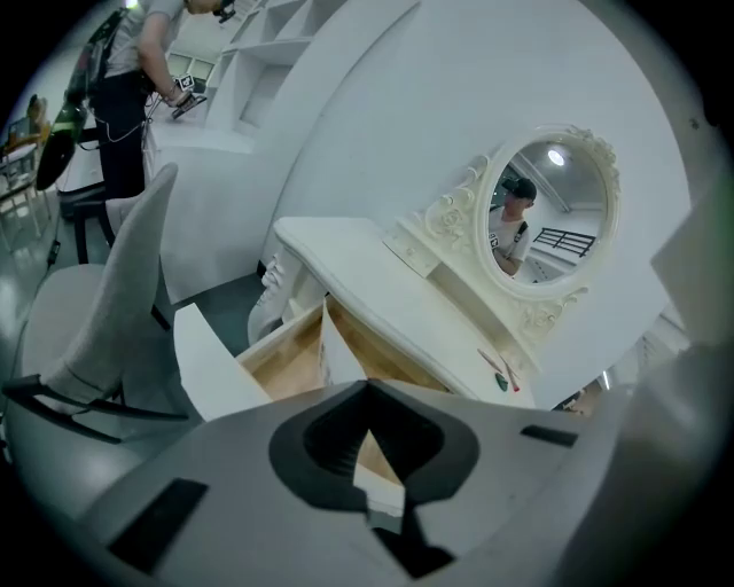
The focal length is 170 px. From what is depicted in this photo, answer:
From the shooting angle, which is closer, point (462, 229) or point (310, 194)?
point (462, 229)

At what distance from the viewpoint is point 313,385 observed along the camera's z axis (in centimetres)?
26.2

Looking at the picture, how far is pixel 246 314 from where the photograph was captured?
86.4cm

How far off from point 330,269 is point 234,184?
711 millimetres

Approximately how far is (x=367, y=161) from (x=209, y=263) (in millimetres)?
907

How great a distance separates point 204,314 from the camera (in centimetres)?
71.2

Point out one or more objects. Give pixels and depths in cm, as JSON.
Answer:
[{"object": "drawer", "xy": [287, 351], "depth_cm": 27.3}]

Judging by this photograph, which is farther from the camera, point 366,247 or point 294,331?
point 366,247

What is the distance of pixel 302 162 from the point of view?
0.691 m

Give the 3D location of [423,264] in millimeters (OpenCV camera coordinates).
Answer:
(176, -92, 494)

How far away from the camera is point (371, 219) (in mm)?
661

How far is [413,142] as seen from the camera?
1.612ft

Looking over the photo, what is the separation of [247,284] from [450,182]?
119.2cm

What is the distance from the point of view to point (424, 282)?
498mm

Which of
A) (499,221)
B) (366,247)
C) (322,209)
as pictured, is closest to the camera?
(366,247)

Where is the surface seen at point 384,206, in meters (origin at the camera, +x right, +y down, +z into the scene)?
(0.078, -0.341, 0.622)

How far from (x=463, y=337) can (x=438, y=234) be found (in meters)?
0.347

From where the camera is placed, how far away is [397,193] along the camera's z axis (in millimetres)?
583
